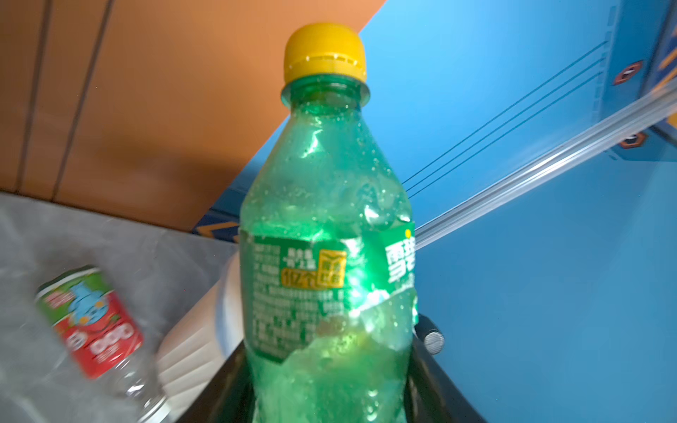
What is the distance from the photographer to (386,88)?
35.8cm

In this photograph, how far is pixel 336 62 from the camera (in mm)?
75

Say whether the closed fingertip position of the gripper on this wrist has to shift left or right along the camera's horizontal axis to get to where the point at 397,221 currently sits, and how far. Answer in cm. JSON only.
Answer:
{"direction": "right", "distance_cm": 2.0}

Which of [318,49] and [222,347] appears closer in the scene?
[318,49]

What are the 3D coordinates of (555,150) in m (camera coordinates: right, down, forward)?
(0.559, -0.132, 0.587)

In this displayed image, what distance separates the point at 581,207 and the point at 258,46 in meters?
0.753

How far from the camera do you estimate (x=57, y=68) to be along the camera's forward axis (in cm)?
25.0

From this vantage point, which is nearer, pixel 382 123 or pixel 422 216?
pixel 382 123

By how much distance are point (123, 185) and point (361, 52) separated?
18.03 inches

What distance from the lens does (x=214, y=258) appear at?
50.8cm

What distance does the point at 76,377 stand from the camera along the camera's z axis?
29.4cm

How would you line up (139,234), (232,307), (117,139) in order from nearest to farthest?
(232,307) → (117,139) → (139,234)

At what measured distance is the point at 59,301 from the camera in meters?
0.278

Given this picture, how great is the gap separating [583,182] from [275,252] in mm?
804

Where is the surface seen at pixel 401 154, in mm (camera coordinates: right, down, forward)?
(145, -101, 482)

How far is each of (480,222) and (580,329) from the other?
29.0cm

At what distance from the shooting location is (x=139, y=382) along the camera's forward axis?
332 millimetres

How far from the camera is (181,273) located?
0.445 metres

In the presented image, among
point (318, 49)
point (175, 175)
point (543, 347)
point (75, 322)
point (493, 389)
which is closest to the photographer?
point (318, 49)

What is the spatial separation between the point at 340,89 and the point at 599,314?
0.738 meters

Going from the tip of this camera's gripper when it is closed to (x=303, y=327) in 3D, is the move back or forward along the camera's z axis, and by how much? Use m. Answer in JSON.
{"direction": "back", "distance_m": 0.035}

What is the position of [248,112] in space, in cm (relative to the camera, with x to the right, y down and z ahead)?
(-11.7, -12.6, 33.8)

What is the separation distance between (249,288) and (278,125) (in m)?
0.334

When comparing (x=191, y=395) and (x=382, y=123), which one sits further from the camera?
(x=382, y=123)

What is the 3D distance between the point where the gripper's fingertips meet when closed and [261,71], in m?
0.308

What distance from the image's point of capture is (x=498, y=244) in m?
0.646

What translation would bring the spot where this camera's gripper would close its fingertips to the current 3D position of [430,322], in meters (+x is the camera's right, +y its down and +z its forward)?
(0.160, 0.119, 0.282)
